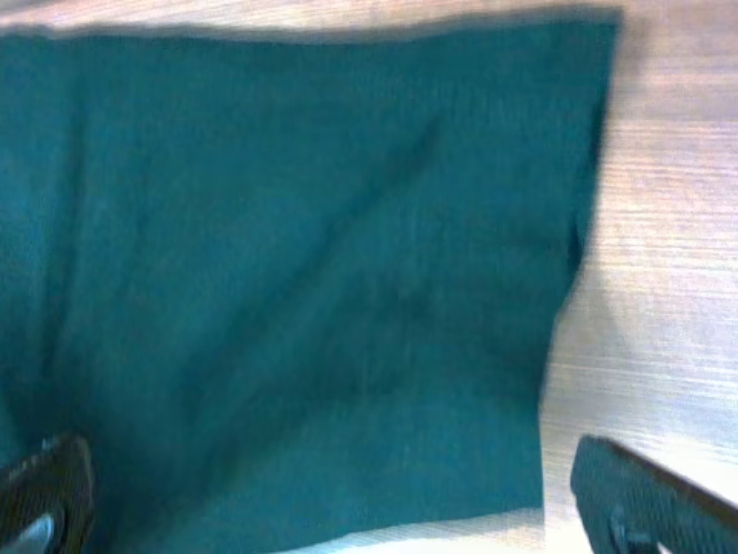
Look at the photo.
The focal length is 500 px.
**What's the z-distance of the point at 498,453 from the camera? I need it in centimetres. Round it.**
23 centimetres

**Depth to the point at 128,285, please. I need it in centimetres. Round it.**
30 centimetres

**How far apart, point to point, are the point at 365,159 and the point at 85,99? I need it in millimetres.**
196 millimetres

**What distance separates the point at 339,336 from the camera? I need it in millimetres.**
257 millimetres

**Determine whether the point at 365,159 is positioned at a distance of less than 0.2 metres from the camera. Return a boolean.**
false

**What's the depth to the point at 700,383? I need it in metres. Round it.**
0.21 metres

